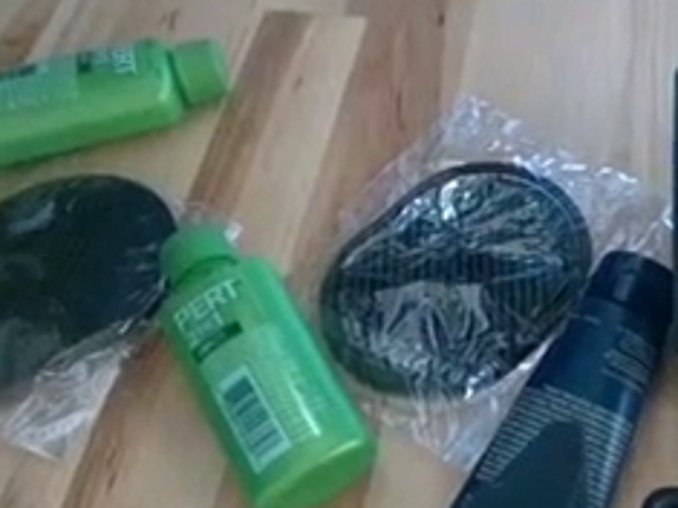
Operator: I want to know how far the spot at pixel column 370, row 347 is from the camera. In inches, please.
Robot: Approximately 11.8 in.
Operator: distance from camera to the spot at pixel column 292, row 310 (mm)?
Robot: 297 mm.
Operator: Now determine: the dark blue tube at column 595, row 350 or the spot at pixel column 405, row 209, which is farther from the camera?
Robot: The spot at pixel column 405, row 209 is the more distant one.
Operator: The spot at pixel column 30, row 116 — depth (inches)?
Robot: The camera is 14.4 in from the spot at pixel column 30, row 116.
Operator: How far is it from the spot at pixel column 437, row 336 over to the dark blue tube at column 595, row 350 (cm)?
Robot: The distance is about 5.4 cm.
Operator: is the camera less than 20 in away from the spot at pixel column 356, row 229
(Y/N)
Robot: Y.
